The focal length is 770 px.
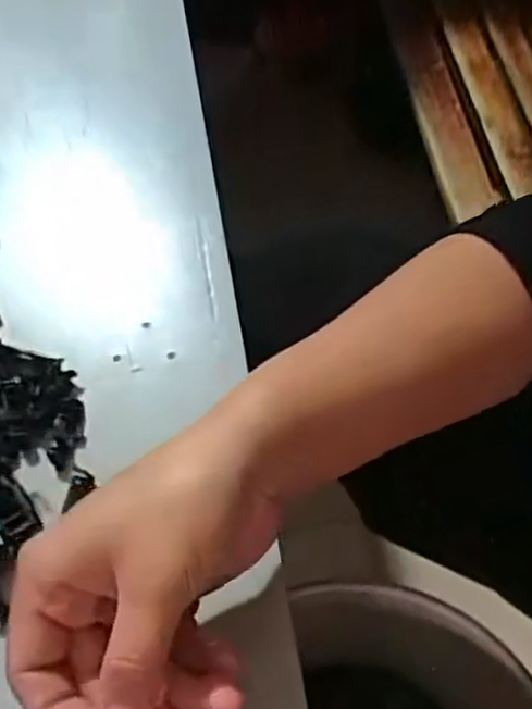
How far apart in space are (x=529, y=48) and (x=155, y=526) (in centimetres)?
78.4

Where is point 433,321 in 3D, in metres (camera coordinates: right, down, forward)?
(0.070, -0.013, 0.317)

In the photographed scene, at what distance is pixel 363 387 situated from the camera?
0.30 m

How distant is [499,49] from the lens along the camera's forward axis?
2.800ft

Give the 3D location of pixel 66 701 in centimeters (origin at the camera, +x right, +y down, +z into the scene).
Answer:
(-6.8, 11.9, 25.4)

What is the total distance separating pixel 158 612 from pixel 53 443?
145mm

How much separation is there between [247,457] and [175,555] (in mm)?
42

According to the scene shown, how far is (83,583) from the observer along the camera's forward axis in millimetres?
254

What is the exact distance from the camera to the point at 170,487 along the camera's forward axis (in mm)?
260

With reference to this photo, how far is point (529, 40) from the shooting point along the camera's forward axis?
85.8cm

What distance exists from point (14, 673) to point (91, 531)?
2.12 inches

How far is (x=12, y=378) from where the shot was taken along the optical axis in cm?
37.9

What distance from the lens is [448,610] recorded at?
0.51m

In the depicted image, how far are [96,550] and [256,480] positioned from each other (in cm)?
5.9

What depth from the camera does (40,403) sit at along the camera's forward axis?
1.229 feet

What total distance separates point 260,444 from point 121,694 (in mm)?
95

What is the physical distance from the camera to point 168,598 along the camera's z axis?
245 mm

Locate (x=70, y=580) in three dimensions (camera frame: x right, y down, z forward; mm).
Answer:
(-65, 76, 254)
